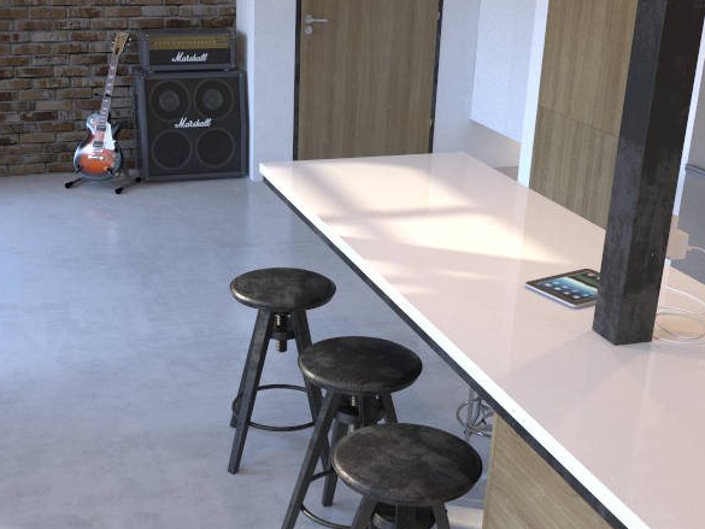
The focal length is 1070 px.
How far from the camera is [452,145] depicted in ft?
24.7

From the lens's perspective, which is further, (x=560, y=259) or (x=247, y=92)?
(x=247, y=92)

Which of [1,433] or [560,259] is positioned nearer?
[560,259]

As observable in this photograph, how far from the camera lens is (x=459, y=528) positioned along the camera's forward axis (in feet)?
11.0

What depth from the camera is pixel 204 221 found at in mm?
6251

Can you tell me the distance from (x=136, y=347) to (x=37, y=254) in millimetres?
1352

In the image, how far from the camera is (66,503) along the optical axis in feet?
11.1

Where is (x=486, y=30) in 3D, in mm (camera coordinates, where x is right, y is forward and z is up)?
(875, 7184, 1534)

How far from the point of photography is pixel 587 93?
16.7 feet

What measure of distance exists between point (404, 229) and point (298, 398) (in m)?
1.16

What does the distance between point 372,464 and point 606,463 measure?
66cm

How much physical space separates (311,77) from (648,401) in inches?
200

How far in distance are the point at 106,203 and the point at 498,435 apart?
4667mm

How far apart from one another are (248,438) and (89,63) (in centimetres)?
390

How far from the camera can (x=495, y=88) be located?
7.11 m

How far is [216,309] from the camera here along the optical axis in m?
4.98

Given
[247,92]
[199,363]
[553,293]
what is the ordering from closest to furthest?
[553,293], [199,363], [247,92]

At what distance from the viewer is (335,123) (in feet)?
23.5

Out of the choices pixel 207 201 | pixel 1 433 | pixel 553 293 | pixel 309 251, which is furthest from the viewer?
pixel 207 201

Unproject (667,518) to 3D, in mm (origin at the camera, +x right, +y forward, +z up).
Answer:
(526, 1803, -427)

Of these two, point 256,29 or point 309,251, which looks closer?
point 309,251

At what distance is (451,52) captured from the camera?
7288 millimetres

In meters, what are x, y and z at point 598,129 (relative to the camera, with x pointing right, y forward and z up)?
(1.13, 5.04, 0.62)
